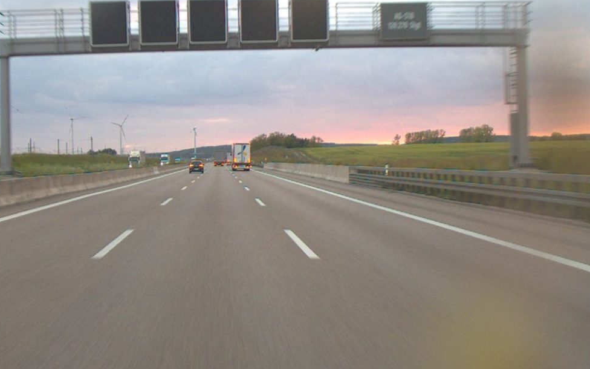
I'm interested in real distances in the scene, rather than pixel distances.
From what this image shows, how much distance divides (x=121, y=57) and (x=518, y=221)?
16267mm

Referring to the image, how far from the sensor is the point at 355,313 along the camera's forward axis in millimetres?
10639

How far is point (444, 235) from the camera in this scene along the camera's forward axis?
22679 mm

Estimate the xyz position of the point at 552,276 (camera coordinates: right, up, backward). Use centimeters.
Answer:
(372, -125, -1437)

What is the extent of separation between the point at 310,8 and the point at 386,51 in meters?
3.30

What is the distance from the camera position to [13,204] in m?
31.7

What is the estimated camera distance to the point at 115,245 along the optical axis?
19.3m

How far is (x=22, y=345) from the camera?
854cm

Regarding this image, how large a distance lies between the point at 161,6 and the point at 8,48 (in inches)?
231

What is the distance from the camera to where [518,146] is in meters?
37.7

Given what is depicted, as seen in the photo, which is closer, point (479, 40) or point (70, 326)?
point (70, 326)

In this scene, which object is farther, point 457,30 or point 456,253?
point 457,30

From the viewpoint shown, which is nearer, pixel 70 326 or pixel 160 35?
pixel 70 326

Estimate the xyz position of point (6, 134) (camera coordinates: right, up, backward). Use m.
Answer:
(-10.72, 1.76, -35.71)

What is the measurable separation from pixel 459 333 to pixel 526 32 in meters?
29.9

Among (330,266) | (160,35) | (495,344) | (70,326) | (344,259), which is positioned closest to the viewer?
(495,344)

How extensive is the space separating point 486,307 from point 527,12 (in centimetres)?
2838

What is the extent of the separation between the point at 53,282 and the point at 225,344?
5306mm

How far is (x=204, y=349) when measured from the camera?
8.53 meters

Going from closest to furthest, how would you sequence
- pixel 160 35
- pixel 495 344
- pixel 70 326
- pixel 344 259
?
pixel 495 344 → pixel 70 326 → pixel 344 259 → pixel 160 35

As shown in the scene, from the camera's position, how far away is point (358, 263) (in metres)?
16.4

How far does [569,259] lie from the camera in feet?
55.3

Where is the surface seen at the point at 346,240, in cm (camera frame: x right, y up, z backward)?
(107, -113, -2079)
